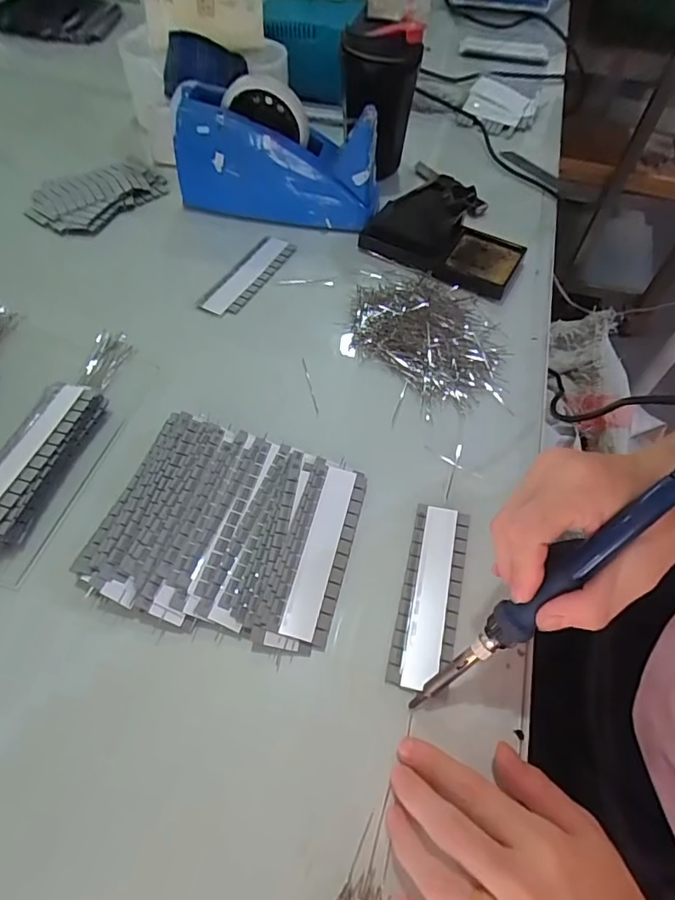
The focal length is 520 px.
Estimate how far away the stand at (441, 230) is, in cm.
51.8
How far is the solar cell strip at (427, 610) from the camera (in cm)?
35.1
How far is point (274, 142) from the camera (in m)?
0.49
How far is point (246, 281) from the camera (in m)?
0.52
